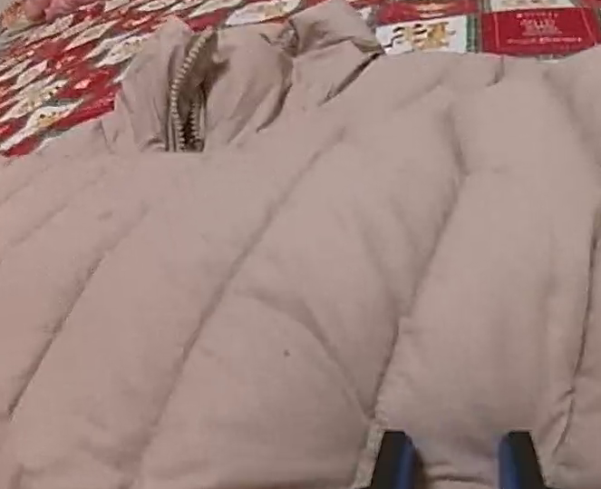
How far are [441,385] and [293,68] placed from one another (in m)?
0.261

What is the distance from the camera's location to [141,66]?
360 mm

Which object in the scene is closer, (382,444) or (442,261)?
(382,444)

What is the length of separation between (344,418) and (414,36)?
1.163ft

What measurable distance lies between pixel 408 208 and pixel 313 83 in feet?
0.620

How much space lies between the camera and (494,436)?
0.355 feet

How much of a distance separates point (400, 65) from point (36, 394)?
0.817 ft

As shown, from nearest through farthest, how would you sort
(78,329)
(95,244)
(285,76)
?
(78,329), (95,244), (285,76)

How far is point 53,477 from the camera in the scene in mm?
121

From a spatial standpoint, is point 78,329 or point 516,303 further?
point 78,329

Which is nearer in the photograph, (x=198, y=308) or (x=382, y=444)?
(x=382, y=444)

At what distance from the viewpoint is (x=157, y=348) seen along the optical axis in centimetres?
13.7

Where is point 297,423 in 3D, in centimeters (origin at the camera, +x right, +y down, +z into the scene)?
(-0.2, 3.9, 12.0)

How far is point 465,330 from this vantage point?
12.1 cm

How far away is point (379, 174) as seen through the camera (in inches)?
6.50

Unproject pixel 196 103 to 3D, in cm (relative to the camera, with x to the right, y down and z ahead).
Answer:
(-6.2, -8.0, 31.0)

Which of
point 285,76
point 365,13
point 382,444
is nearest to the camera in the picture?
point 382,444

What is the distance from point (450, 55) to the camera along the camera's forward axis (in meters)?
0.292

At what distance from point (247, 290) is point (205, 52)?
8.41 inches

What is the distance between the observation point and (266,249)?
5.84 inches

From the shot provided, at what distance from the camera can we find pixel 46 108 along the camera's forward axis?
54.6 centimetres

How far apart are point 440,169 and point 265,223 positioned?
57mm

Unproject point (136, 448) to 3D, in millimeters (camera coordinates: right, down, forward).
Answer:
(-41, 46, 122)
